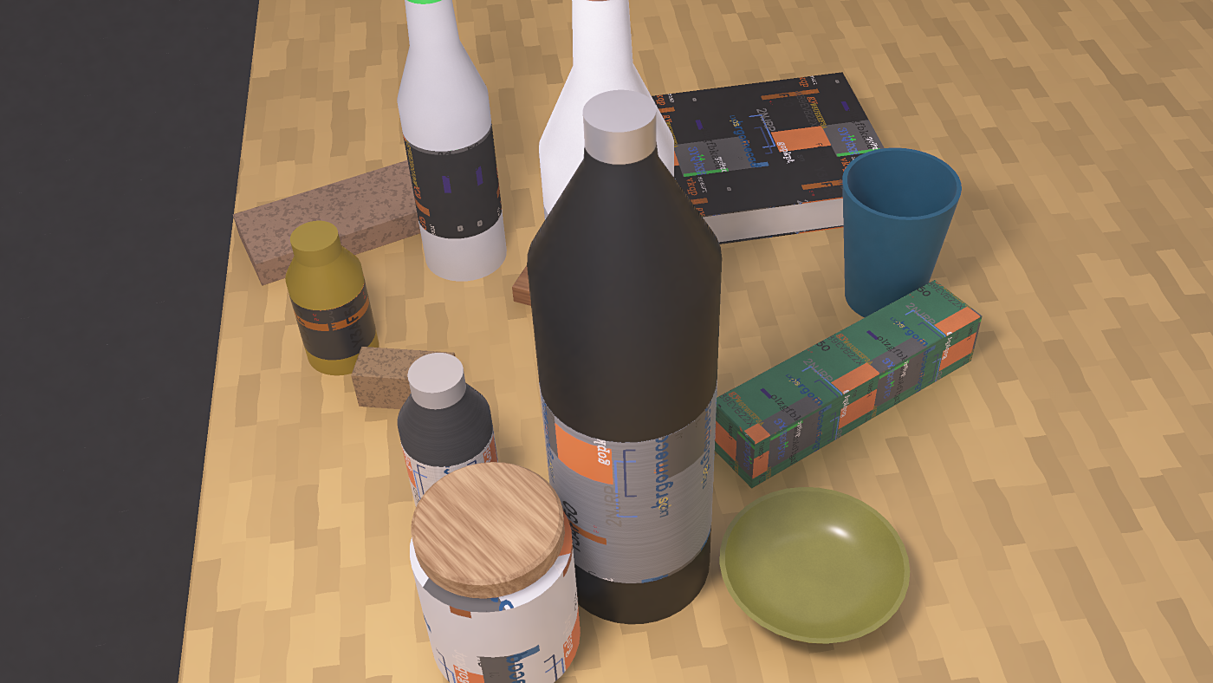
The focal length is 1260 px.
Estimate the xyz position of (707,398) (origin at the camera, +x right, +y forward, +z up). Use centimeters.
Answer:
(4.8, 60.3, -2.7)

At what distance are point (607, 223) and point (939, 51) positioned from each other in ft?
2.21

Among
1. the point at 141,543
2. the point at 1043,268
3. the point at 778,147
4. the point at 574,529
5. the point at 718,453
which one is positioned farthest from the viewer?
the point at 141,543

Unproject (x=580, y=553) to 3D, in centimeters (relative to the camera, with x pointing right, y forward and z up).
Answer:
(-1.4, 67.2, -11.3)

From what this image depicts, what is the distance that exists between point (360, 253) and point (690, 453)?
1.337 feet

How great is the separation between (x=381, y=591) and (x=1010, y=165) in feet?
1.92

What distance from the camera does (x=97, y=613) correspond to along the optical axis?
1499 millimetres

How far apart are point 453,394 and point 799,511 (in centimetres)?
21.6

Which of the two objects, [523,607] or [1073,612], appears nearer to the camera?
[523,607]

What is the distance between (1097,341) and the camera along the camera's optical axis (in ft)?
2.77

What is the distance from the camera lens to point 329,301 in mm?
800

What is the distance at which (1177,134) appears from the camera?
1004mm

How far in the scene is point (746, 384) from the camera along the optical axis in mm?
770

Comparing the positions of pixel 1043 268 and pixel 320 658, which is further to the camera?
pixel 1043 268

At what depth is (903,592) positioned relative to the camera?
2.248ft

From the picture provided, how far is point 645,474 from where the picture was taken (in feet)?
2.00

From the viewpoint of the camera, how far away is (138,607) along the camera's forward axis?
1.50m
